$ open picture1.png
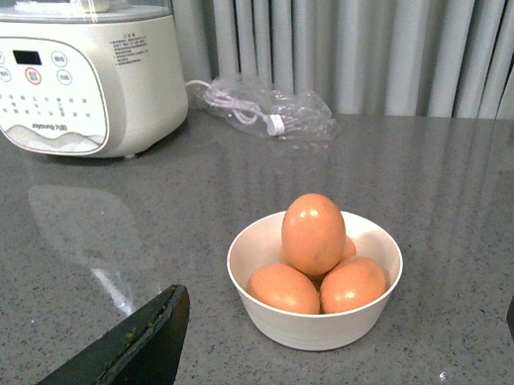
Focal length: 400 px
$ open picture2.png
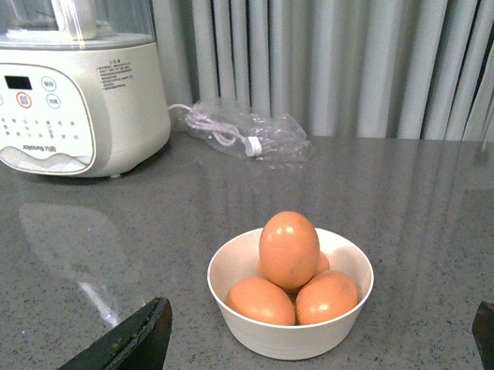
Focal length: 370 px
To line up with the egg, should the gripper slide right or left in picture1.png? right
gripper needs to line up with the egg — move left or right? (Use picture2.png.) right
